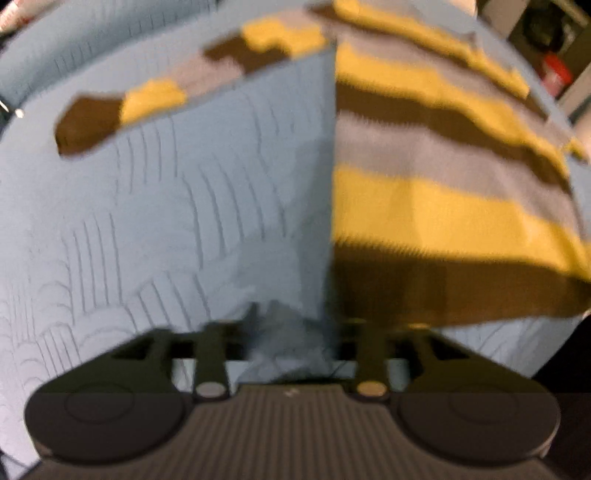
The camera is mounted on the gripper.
Please compare pixel (121, 439) and the light blue bedspread at (166, 229) and say which is nearer to the camera.
Answer:
pixel (121, 439)
What's the distance from my viewpoint to pixel (286, 256)?
Answer:
around 7.9 inches
Give me the depth of pixel (64, 292).
Answer:
around 7.2 inches
Quick sanity check: pixel (110, 363) more than 2 inches out from the camera?
Answer:
yes
How far does the camera sit from pixel (184, 316)?
Answer:
around 7.1 inches
distance the light blue bedspread at (166, 229) and pixel (125, 234)
Answer:
around 1.6 inches
